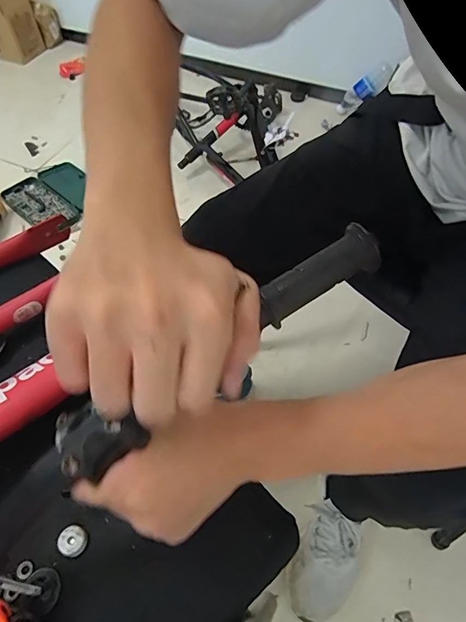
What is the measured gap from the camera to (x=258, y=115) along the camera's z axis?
1.36 metres

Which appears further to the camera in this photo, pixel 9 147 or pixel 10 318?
pixel 9 147

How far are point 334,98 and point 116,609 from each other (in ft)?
5.32

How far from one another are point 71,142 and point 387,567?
4.684 feet

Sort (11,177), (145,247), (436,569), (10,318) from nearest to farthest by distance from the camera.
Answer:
(145,247), (10,318), (436,569), (11,177)

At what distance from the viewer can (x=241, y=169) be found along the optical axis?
1.34 m

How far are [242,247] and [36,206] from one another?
953 millimetres

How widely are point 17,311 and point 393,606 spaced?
0.73 metres

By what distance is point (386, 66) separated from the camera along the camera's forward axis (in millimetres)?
1376

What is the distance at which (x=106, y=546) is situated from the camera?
330 millimetres

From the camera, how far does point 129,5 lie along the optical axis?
295 mm

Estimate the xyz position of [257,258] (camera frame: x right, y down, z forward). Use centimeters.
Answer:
(3.0, -6.4, 50.6)

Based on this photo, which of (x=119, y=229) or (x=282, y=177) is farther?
(x=282, y=177)

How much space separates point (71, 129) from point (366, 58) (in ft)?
3.29

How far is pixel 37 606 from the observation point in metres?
0.30

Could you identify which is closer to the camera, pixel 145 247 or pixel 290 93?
pixel 145 247

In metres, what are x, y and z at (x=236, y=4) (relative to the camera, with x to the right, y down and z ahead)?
(0.002, -0.207, 0.282)

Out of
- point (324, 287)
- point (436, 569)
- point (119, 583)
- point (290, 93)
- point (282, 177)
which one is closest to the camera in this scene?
point (324, 287)

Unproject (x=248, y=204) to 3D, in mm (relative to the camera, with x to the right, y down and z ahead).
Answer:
(18, -126, 491)

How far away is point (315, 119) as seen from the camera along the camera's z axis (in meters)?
1.52

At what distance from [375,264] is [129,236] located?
0.17 m

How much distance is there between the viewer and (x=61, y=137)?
1395 millimetres

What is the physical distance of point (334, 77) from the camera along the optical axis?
1.38 metres
